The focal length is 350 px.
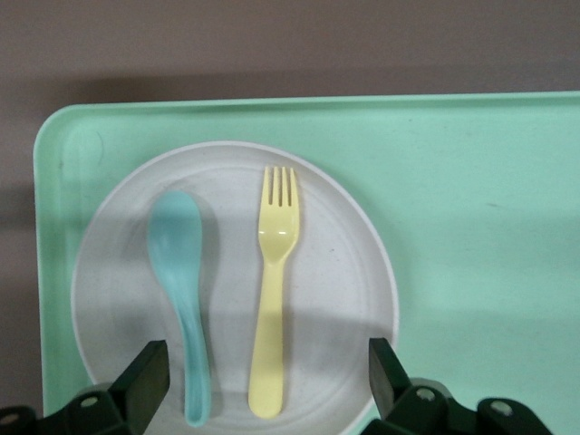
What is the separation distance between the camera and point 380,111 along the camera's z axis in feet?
0.693

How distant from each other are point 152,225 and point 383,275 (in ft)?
0.453

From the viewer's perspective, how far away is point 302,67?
0.219m

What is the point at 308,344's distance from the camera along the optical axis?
22.0 centimetres

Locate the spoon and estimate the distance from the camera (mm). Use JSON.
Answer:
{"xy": [182, 263], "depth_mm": 210}

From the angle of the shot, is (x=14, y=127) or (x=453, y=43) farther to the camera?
(x=14, y=127)

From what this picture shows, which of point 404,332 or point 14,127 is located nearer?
point 404,332

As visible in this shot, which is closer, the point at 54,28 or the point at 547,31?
the point at 547,31

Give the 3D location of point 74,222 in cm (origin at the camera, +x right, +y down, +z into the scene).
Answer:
(-15.0, 0.2, 23.9)

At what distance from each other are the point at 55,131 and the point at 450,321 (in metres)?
0.282

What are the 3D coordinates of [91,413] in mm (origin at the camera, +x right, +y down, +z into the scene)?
(-57, 55, 98)

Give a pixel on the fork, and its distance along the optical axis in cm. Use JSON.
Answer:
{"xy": [274, 290], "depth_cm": 21.5}

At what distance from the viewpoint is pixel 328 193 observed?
0.198m

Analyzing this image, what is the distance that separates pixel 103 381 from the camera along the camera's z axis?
8.52 inches

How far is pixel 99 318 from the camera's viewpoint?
8.83 inches

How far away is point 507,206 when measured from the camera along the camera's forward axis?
0.206 metres

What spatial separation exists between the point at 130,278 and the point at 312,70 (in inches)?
6.96

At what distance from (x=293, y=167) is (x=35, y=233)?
0.634 feet

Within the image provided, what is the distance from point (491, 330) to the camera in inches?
8.33
